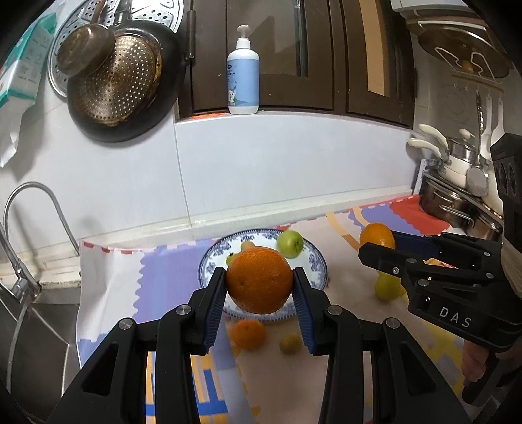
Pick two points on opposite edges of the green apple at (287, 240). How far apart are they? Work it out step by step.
Real span ≈ 4.9 cm
Opposite edges: (280, 233), (300, 253)
Apparent span = √((300 - 280)² + (253 - 233)²) = 28 px
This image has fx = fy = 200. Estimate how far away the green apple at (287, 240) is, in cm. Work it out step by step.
Depth = focal length · real span / apparent span = 200 · 4.9 / 28 = 35.0 cm
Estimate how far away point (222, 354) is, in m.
0.211
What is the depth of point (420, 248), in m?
0.123
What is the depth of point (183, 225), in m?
0.391
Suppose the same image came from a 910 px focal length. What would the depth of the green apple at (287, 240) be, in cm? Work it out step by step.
Depth = focal length · real span / apparent span = 910 · 4.9 / 28 = 159.2 cm
